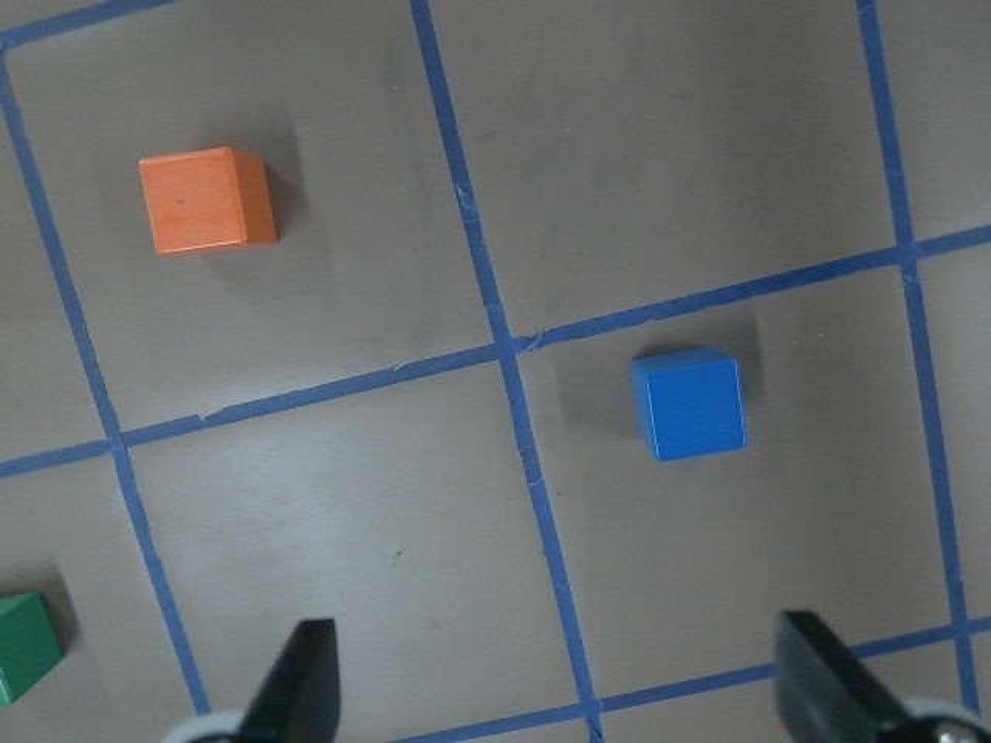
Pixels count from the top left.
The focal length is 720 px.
[request] How much must you move, and which ways, to put your fingers on the blue block near column 686, row 390? Measure in m. Format: JSON Count right and up and forward as positive.
[reply] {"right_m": 0.086, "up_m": 0.028, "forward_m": 0.220}
[request] what's the side-to-side gap from the fingers to the green block near column 28, row 646
Measure in m. Format: JSON Use signs: + is right.
[reply] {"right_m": -0.304}
[request] From what the wrist cam shows, up or down to be dead-on the green block near column 28, row 646? Format: JSON
[reply] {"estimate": "down"}
